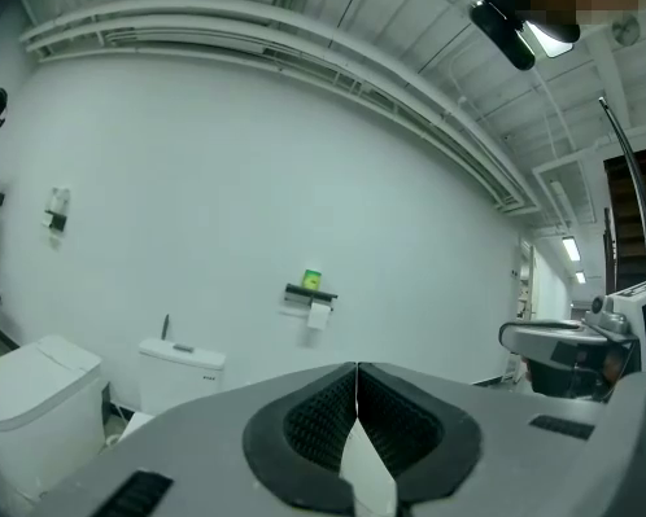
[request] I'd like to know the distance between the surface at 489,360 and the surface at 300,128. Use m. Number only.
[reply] 3.01
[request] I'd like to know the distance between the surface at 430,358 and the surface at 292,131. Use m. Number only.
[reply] 2.04
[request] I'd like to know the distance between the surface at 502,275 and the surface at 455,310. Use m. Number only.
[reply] 1.07
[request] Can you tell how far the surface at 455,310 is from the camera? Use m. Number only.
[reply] 1.49
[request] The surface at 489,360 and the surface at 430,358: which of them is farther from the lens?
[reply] surface at 489,360
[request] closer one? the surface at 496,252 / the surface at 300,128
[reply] surface at 300,128
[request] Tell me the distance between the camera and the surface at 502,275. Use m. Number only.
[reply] 1.79
